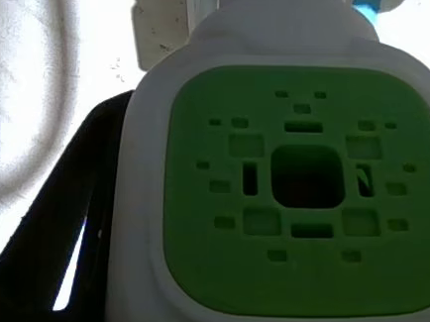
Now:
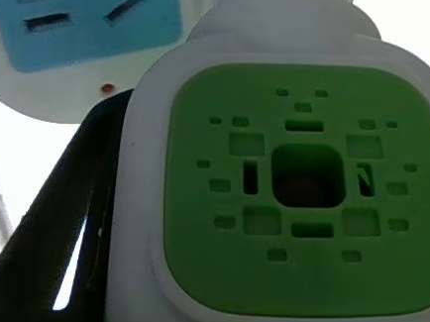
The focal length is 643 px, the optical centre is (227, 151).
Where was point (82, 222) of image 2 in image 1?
on the gripper
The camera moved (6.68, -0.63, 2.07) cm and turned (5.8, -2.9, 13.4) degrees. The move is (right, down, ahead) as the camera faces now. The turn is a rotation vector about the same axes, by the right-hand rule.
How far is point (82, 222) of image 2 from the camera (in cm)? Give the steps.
In image 1: it moves with the camera, so can't triangulate
Estimated depth ≈ 8.9 cm
